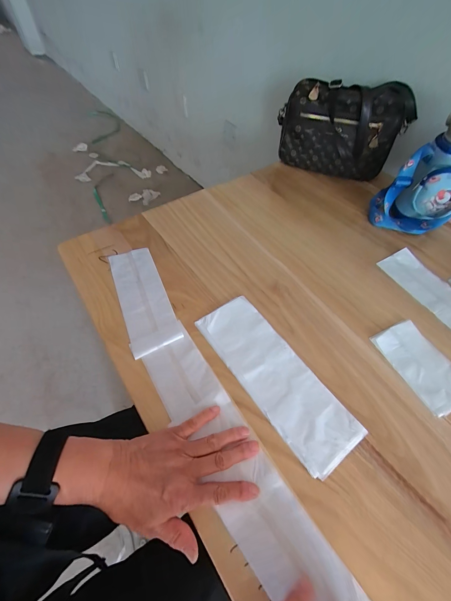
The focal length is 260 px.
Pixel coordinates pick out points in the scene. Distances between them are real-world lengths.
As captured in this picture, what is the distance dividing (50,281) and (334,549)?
122.5cm

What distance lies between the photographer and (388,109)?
530mm

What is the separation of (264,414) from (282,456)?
1.97 inches

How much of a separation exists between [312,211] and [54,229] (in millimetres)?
1140

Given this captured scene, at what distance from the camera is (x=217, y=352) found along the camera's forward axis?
38.6 cm

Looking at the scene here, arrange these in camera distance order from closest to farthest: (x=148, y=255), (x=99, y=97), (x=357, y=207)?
(x=148, y=255)
(x=357, y=207)
(x=99, y=97)

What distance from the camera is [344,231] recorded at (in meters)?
0.551

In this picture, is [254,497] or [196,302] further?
[196,302]

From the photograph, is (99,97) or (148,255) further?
(99,97)

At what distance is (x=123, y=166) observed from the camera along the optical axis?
5.154ft

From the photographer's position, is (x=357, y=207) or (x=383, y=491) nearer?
(x=383, y=491)

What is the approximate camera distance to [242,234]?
0.539 m

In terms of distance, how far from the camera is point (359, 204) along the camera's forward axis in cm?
58.8

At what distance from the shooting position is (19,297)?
1.078 m

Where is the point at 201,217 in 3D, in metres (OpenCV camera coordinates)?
(-0.052, -0.176, 0.561)

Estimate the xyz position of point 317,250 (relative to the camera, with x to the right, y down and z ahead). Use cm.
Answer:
(17.9, -9.7, 51.3)

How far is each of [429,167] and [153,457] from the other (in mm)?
614

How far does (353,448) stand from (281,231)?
15.54 inches

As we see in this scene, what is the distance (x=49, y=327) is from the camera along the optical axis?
98.6 centimetres

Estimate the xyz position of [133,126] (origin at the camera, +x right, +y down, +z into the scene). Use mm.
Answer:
(-600, -1140, 1723)

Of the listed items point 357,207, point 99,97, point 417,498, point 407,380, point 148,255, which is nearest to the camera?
point 417,498

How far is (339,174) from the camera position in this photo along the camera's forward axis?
0.650 m

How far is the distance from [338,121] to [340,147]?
5.0 cm
